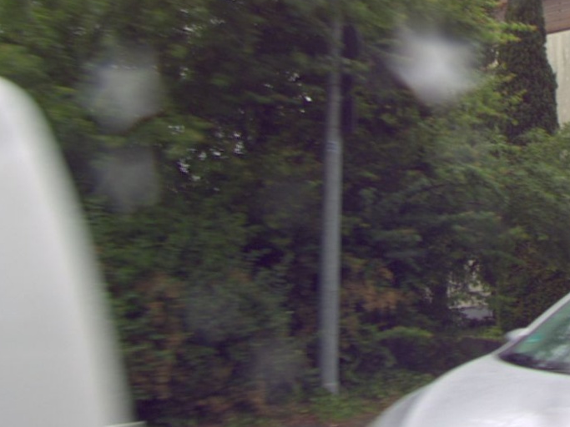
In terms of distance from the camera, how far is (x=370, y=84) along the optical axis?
7.76m

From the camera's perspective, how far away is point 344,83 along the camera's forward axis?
8027 millimetres

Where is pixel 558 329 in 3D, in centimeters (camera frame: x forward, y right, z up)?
(403, 138, -57)

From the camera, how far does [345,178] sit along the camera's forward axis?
26.6 feet

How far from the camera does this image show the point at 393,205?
27.5 feet

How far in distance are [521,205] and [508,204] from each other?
0.31 m

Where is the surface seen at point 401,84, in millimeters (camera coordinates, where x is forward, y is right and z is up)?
(8272, 1170, 1245)

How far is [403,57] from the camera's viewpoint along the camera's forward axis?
23.4 ft

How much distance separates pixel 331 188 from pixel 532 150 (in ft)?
8.08

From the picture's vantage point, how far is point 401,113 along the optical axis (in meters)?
8.29

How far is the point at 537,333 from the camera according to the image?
3.99 m

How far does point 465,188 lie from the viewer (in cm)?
812

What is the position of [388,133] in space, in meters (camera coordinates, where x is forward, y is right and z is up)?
(8.11, 1.02, 0.76)

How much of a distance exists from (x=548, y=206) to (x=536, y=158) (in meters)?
0.71

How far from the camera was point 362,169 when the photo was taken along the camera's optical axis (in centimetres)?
762
